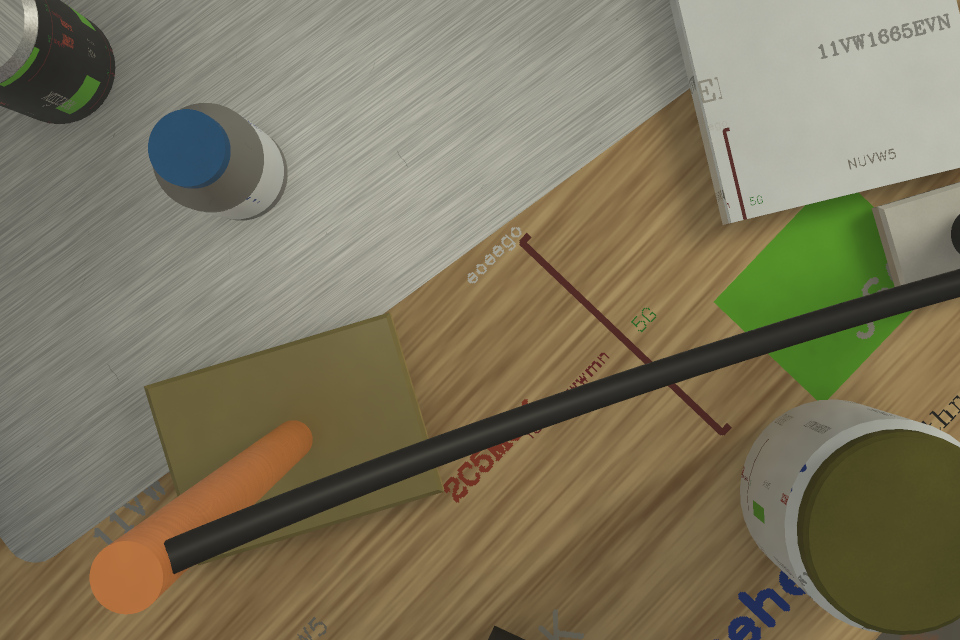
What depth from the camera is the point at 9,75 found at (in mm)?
590

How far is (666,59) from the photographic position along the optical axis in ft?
2.362

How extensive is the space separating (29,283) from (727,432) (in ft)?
1.116

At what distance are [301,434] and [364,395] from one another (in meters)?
0.042

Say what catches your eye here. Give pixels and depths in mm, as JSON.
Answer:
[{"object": "bottle", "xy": [217, 162], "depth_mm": 587}]

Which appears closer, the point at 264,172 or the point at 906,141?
the point at 264,172

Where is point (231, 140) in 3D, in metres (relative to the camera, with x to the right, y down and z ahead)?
(-0.099, -0.072, 0.607)

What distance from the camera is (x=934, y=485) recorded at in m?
0.594

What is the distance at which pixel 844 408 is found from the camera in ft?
2.197

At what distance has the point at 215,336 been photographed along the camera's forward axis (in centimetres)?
72.3

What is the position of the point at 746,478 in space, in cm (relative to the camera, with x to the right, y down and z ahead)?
(12.4, 7.4, 70.6)

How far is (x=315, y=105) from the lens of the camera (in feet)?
2.363

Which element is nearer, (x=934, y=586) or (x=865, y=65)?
(x=934, y=586)

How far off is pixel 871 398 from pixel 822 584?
0.507ft

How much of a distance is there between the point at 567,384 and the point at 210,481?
0.271 meters

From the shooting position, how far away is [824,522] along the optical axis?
594mm

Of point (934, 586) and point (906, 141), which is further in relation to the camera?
point (906, 141)

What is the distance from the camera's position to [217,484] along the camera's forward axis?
484 mm
